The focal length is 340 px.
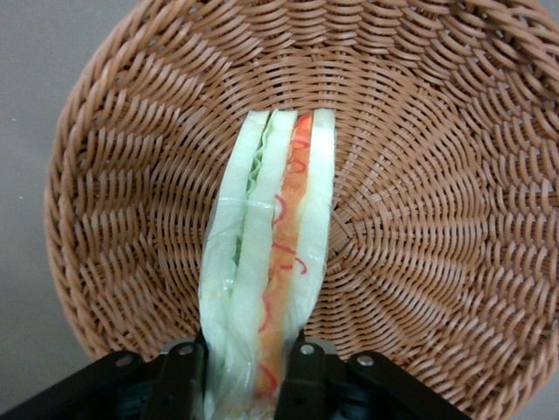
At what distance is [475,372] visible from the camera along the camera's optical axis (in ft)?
0.68

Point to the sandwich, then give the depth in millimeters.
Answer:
(272, 262), 135 millimeters

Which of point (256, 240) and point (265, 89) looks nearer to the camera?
point (256, 240)

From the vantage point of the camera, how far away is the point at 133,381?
10.6 cm

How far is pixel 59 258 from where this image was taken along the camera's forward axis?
0.593 feet

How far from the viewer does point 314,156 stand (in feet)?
0.51

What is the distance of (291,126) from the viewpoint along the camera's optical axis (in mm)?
165

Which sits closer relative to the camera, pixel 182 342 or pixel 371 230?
pixel 182 342

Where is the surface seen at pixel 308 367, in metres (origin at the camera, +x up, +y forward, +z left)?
(-0.047, 0.105, -0.008)

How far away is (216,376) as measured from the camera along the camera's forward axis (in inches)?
4.75

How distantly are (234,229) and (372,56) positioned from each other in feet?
0.44

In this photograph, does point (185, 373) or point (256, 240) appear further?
point (256, 240)

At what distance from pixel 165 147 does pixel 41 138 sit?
0.283ft

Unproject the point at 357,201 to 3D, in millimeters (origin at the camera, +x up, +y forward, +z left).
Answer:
(8, 214, -48)

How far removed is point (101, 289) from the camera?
0.20 metres

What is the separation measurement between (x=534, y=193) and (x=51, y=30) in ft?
0.98

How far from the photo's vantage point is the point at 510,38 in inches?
6.18

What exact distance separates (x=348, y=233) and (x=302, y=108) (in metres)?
0.08
